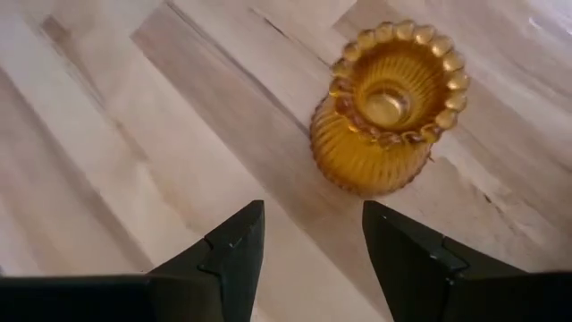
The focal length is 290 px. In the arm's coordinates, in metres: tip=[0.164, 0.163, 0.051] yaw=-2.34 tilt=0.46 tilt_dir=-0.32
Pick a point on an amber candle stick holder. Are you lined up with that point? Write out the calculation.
Amber candle stick holder: pixel (394, 102)
Spot straight below the gripper: (332, 200)
Error right in the image ≈ 0.025 m
Error up in the image ≈ 0.037 m
Image right, in the arm's axes = (cos(yaw), sin(yaw)) = (cos(-2.34), sin(-2.34)) = (-0.696, -0.718)
Image up, in the arm's axes = (-sin(yaw), cos(yaw)) = (0.718, -0.696)
Move = error right * image right + error up * image up = 0.025 * (-0.696, -0.718) + 0.037 * (0.718, -0.696) = (0.009, -0.044) m
Target = tip + move = (0.164, 0.163) + (0.009, -0.044) = (0.173, 0.119) m
Length of the move = sqrt(0.009^2 + (-0.044)^2) = 0.045 m
Lined up (within 0.02 m)? 0.045 >= 0.02, so no
